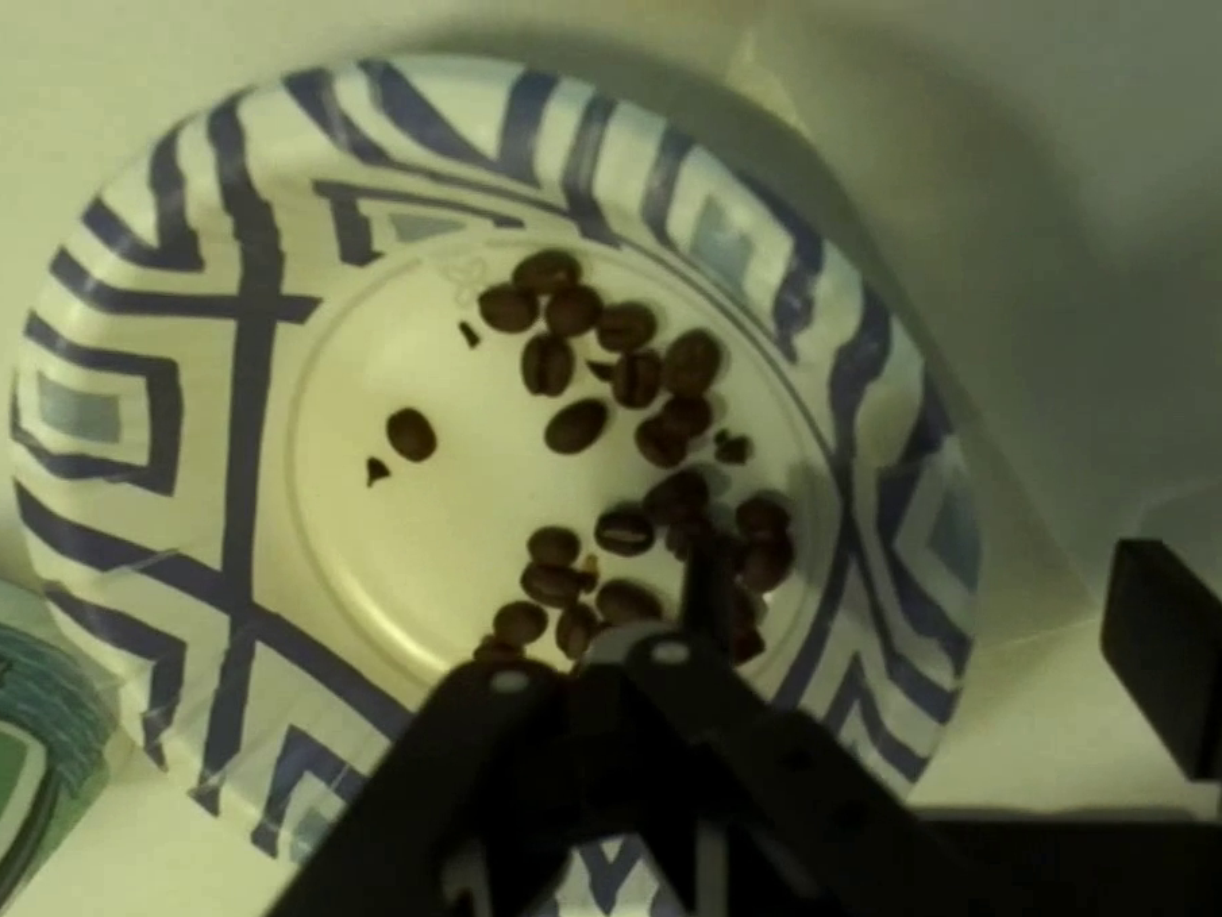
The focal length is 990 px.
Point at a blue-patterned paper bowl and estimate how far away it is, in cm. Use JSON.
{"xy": [277, 589], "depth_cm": 18.6}
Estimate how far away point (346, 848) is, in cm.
8.9
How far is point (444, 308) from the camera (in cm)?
16.7
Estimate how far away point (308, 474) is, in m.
0.184
